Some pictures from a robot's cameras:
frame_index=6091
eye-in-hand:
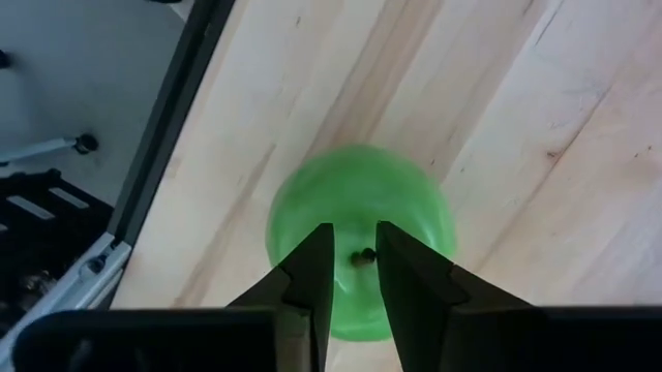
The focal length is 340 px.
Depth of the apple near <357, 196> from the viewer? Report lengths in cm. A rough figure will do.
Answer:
11 cm
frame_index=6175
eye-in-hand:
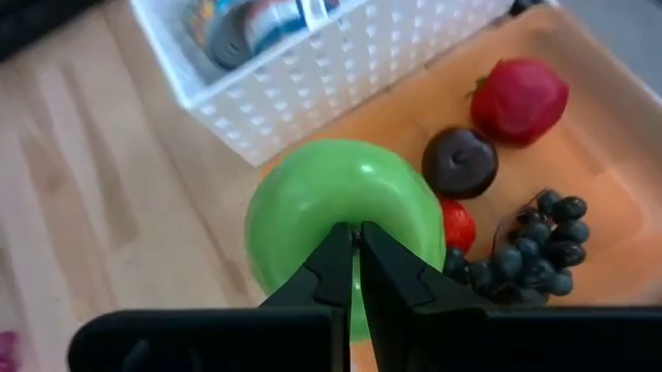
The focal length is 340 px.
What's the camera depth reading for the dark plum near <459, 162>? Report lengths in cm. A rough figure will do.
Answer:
24 cm
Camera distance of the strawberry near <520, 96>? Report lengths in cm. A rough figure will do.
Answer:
24 cm
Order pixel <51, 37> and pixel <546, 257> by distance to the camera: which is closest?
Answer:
pixel <546, 257>
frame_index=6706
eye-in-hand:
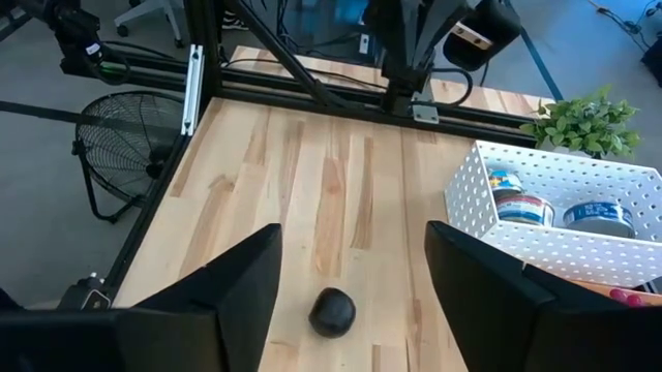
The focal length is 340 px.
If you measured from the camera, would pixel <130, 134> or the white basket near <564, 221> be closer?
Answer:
the white basket near <564, 221>
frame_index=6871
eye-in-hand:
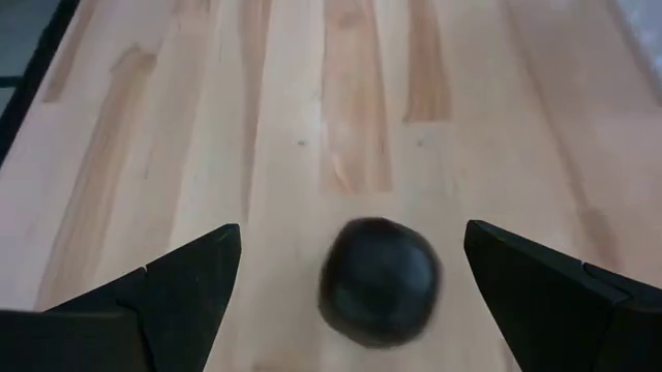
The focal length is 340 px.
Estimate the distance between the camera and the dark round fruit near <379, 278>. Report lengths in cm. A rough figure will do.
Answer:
14 cm
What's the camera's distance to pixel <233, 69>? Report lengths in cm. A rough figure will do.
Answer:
26 cm
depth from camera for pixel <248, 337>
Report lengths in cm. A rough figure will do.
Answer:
17 cm
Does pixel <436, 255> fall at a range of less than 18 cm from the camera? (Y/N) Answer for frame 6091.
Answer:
Y
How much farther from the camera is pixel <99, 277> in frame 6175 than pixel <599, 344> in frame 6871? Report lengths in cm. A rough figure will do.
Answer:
25 cm
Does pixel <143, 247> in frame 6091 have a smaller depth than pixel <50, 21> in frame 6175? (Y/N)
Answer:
Y
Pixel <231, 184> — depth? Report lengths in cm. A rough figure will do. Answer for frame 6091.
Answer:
19 cm
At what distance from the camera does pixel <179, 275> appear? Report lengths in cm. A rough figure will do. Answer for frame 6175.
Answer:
30 cm
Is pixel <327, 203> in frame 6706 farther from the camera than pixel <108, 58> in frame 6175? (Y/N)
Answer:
Y
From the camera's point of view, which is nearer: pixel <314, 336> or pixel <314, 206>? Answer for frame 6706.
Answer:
pixel <314, 336>
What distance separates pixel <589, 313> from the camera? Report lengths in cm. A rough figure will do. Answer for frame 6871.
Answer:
6 cm
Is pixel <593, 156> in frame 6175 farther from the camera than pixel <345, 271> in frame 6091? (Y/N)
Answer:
Y
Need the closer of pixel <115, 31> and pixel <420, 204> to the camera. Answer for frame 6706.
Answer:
pixel <420, 204>
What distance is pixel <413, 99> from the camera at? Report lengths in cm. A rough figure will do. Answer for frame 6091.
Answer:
17 cm
